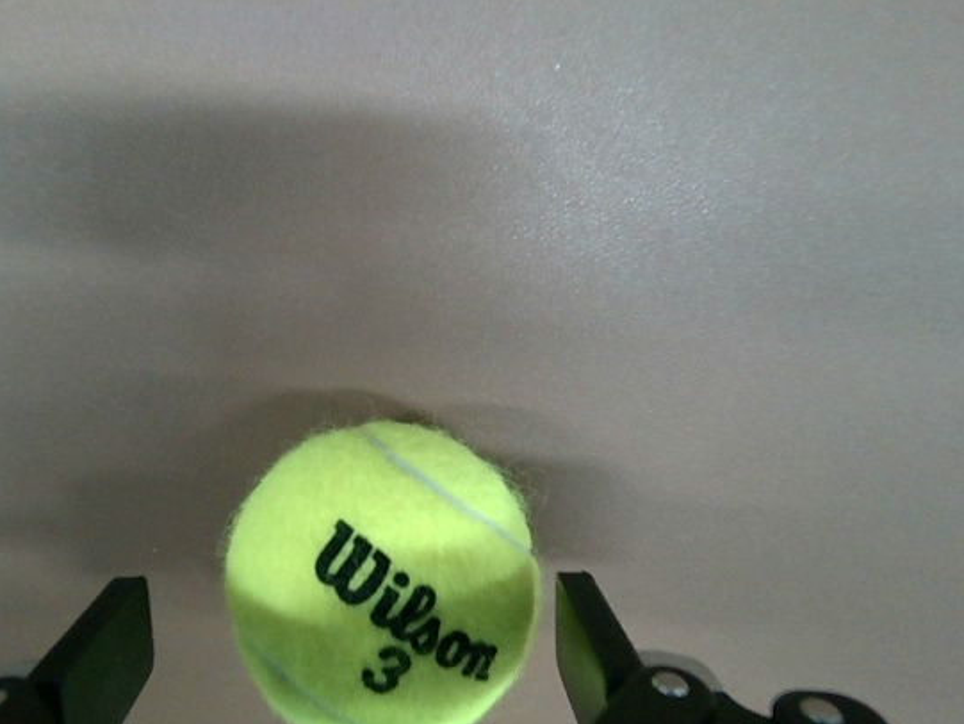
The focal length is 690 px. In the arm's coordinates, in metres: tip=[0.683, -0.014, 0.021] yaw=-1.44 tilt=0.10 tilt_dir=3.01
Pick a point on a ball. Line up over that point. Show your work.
Ball: pixel (382, 569)
Going straight down, the gripper lands at: (354, 592)
Gap right in the image ≈ 0.008 m
Gap up in the image ≈ 0.024 m
Image right, in the arm's axes = (cos(yaw), sin(yaw)) = (cos(-1.44), sin(-1.44)) = (0.130, -0.991)
Image up, in the arm's axes = (-sin(yaw), cos(yaw)) = (0.991, 0.130)
Move = gap right * image right + gap up * image up = 0.008 * (0.130, -0.991) + 0.024 * (0.991, 0.130) = (0.025, -0.005) m
Target = tip + move = (0.683, -0.014) + (0.025, -0.005) = (0.708, -0.019) m
Length of the move = sqrt(0.025^2 + (-0.005)^2) = 0.025 m
Lined up before moving (within 0.02 m)? 0.025 >= 0.02, so no
